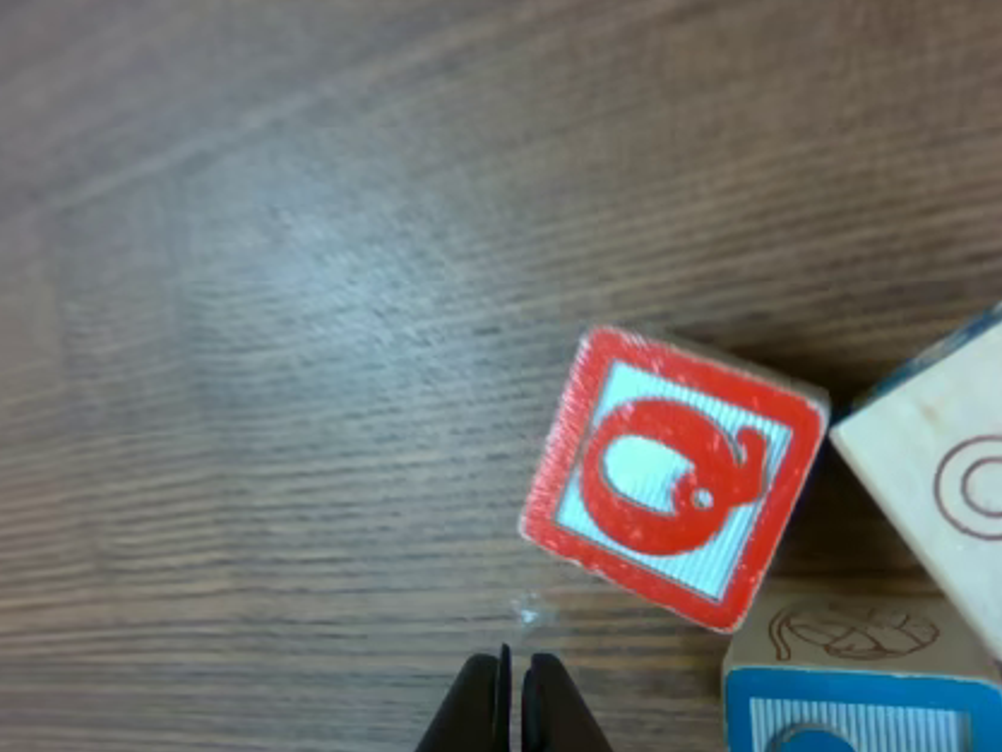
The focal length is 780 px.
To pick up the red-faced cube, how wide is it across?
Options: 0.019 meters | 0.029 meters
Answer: 0.029 meters
